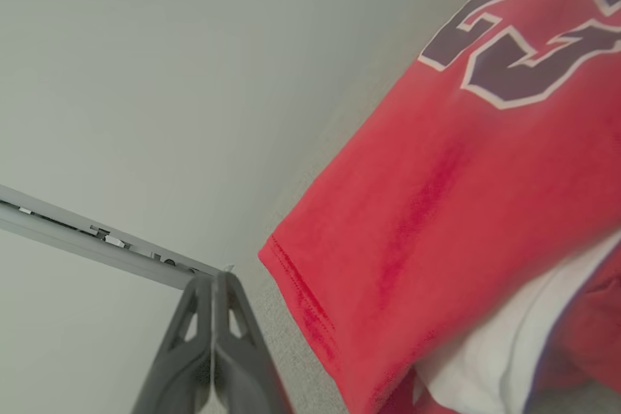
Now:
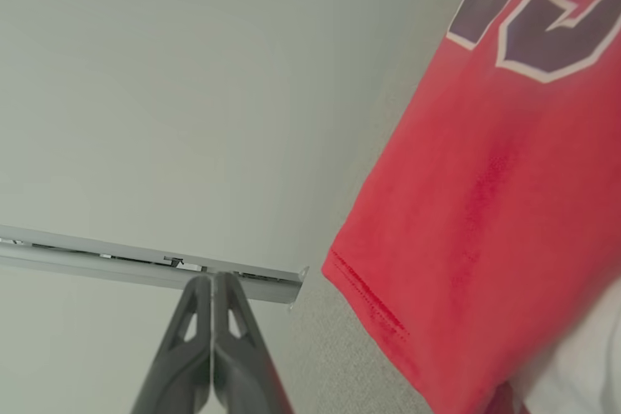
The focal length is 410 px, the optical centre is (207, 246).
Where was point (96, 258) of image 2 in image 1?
[16, 212]
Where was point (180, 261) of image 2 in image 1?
[107, 234]
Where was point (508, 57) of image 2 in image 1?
[472, 81]
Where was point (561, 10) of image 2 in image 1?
[524, 53]
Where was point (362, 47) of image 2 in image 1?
[325, 69]
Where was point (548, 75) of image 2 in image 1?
[504, 103]
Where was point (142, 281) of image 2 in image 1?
[62, 247]
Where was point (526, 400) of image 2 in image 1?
[429, 385]
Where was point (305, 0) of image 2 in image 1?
[285, 8]
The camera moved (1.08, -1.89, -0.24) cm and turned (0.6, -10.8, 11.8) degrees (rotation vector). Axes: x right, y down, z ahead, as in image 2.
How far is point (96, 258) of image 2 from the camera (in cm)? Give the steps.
In image 1: (16, 212)
Lens distortion: small
Without the rotation = (16, 212) rotated by (-0.6, 10.8, -11.8) degrees = (101, 248)
Parallax in y = 248 - 258 = -10 px
Pixels from centre = 248 - 246 = 2 px
Depth = (focal length × move down - pixels from centre × move ahead) / parallax = (410 × (-1.89) - 2 × (-0.24)) / (-10) = (-774.9 - (-0.48)) / (-10) = -774.42 / (-10) = 77.4 cm
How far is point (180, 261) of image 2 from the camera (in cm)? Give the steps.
In image 1: (107, 234)
Lens distortion: small
Without the rotation = (107, 234) rotated by (-0.6, 10.8, -11.8) degrees = (186, 251)
Parallax in y = 251 - 261 = -10 px
Pixels from centre = 251 - 246 = 5 px
Depth = (focal length × move down - pixels from centre × move ahead) / parallax = (410 × (-1.89) - 5 × (-0.24)) / (-10) = (-774.9 - (-1.2)) / (-10) = -773.7 / (-10) = 77.4 cm
